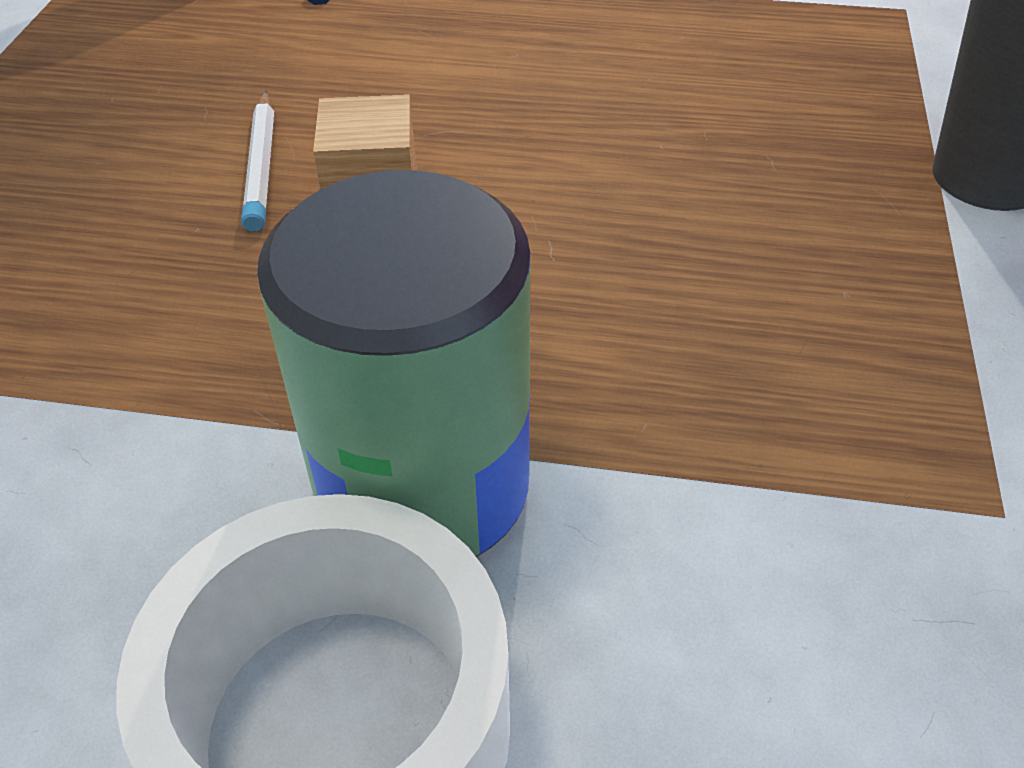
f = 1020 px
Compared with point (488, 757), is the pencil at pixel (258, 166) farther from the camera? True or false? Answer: True.
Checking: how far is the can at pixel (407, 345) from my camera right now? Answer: ~25.4 cm.
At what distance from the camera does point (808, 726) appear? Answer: ~29.8 cm.
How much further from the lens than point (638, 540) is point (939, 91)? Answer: ~18.0 cm.
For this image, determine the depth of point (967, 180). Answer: ~45.2 cm.
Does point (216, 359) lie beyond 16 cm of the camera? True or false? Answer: True.
